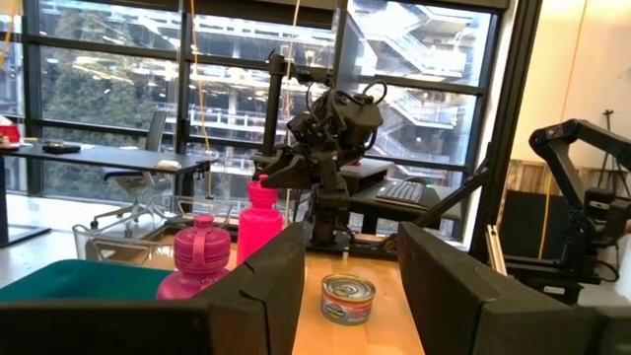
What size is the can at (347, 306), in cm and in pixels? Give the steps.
True span ≈ 8.2 cm
Edges: (346, 325), (349, 274)
Span in the image = √((349 - 346)² + (325 - 274)²) = 51 px
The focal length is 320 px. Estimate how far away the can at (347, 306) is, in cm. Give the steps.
Depth = focal length · true span / span in the image = 320 · 8.2 / 51 = 51.5 cm
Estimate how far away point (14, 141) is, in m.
2.065
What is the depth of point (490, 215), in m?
0.709
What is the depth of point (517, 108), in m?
0.669
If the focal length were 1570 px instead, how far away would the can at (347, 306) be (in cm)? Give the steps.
Depth = focal length · true span / span in the image = 1570 · 8.2 / 51 = 252.4 cm
